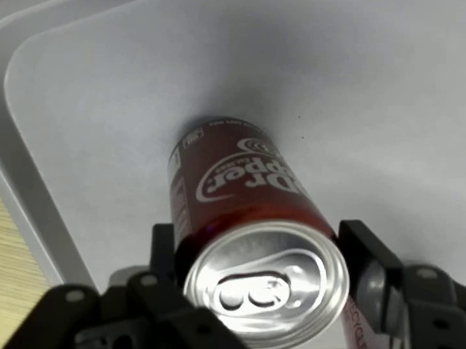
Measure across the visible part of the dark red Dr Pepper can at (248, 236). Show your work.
Actual size ≈ 5.1 cm
Edge pixels: (183, 282), (307, 196)
Size in the image = √((307 - 183)² + (282 - 196)²) = 151 px
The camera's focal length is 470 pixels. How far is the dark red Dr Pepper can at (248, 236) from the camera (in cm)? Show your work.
Distance from the camera = focal length · actual size / size in the image = 470 · 5.1 / 151 = 15.9 cm
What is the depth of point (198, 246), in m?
0.15
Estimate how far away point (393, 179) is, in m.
0.24
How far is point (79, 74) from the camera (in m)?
0.23
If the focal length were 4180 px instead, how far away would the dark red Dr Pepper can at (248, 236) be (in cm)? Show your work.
Distance from the camera = focal length · actual size / size in the image = 4180 · 5.1 / 151 = 141.2 cm
